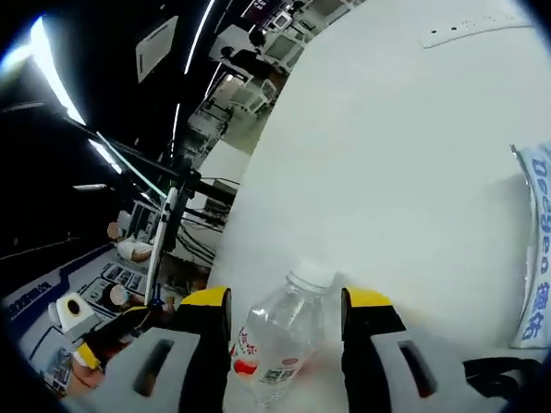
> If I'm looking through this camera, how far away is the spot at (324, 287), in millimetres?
That's 124 millimetres.
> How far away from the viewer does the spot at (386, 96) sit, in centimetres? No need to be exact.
It's roughly 17 centimetres from the lens.
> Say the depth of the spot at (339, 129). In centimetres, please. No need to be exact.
23 centimetres from the camera.
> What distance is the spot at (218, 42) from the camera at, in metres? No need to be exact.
I'd estimate 3.79 metres.
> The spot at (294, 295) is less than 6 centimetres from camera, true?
no
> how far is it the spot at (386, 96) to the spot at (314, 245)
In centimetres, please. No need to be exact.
They're about 19 centimetres apart.
